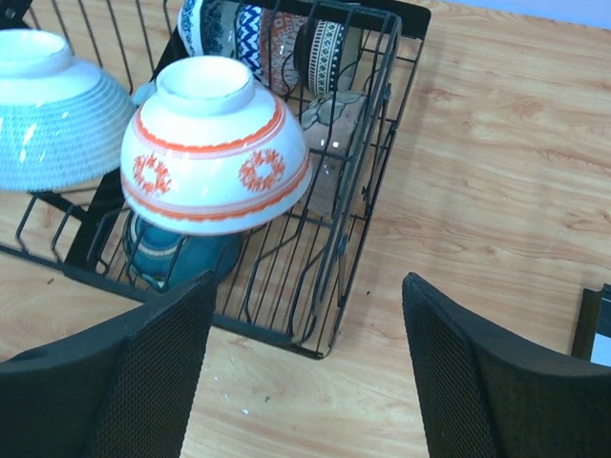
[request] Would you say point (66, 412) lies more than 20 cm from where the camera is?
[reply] no
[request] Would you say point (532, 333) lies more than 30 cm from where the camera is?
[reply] yes
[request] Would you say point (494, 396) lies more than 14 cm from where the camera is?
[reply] no
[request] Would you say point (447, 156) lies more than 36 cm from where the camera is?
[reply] yes
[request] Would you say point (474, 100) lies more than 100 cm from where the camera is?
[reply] no
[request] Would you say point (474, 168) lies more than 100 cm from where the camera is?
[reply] no
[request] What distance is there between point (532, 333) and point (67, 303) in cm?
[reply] roughly 51.5 cm
